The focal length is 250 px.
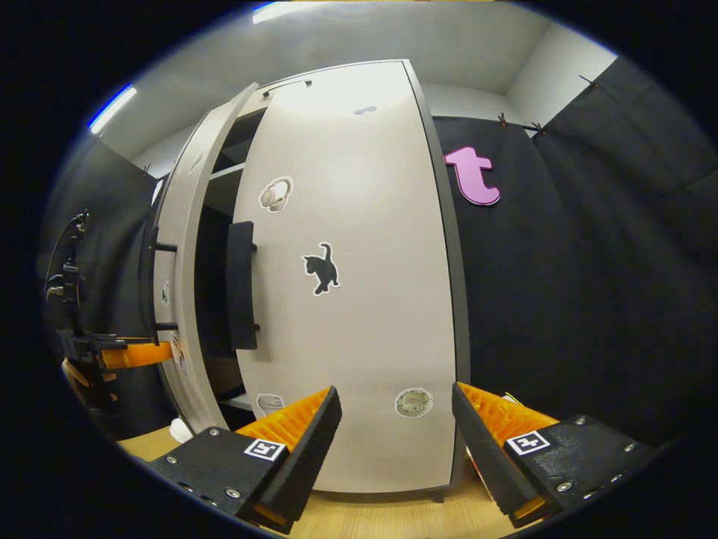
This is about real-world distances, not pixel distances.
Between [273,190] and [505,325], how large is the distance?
73.2 centimetres

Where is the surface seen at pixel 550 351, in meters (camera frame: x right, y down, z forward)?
(0.631, 0.313, 0.562)

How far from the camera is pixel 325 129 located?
0.993 feet

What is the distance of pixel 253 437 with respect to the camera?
78mm

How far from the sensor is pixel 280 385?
24.7 centimetres

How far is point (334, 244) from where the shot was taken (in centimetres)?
26.2

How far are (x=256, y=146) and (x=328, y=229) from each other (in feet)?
0.74

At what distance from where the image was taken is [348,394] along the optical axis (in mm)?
235

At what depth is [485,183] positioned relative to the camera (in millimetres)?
730

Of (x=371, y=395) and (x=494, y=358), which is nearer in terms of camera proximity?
(x=371, y=395)

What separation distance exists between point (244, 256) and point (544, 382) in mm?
925

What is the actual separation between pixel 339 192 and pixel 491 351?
680mm

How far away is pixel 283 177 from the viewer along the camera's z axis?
28.9 centimetres

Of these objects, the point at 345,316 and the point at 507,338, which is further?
the point at 507,338

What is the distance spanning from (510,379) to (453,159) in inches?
36.30

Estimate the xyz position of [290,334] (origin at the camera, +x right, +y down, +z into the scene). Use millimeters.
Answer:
(-79, 81, 253)

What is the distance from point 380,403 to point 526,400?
0.71m

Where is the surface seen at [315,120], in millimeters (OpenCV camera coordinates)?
(-80, -273, 312)

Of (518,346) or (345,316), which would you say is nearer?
(345,316)

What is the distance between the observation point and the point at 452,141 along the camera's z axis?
79.9 cm

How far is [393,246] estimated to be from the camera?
25.5cm
